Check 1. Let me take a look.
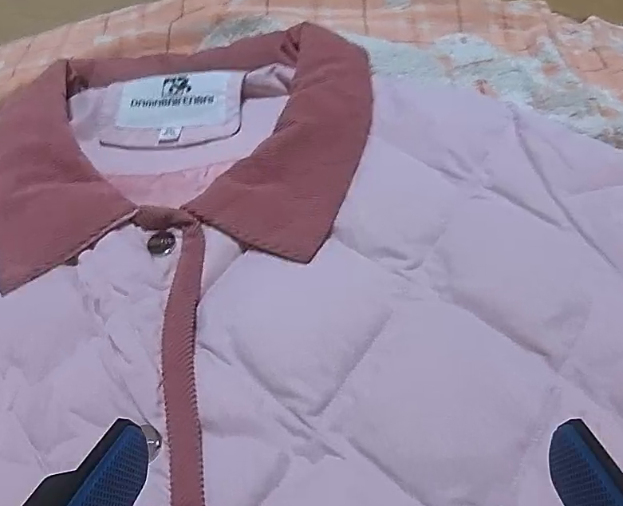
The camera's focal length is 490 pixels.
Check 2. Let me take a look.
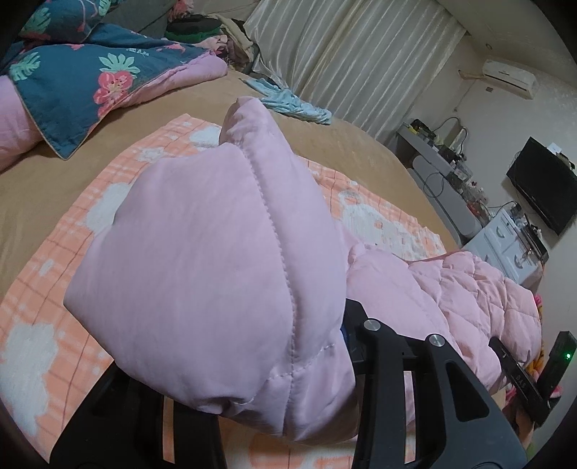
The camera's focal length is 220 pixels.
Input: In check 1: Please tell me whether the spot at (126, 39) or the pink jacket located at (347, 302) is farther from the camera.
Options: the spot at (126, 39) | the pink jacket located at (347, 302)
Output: the spot at (126, 39)
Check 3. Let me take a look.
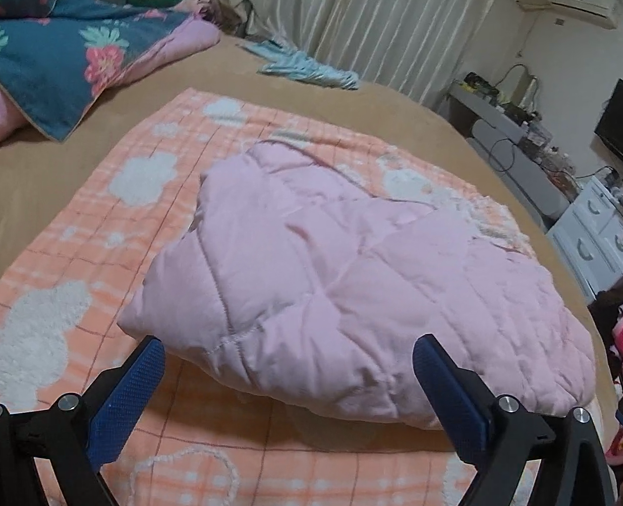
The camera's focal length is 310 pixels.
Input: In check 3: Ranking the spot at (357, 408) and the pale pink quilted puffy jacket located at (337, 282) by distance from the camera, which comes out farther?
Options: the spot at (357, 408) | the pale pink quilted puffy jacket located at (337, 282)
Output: the pale pink quilted puffy jacket located at (337, 282)
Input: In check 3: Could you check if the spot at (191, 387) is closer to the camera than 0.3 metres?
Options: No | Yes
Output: Yes
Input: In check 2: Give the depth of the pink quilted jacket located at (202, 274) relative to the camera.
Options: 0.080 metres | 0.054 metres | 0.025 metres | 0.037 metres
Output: 0.054 metres
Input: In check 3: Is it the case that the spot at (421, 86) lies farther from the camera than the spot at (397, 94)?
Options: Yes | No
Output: Yes
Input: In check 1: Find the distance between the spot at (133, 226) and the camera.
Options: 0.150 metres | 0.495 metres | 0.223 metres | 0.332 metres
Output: 0.223 metres
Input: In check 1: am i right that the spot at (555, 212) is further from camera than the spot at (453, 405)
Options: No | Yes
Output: Yes
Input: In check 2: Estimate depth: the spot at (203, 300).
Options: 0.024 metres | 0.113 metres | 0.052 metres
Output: 0.052 metres
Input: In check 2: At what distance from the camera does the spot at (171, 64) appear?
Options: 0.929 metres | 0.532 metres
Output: 0.532 metres
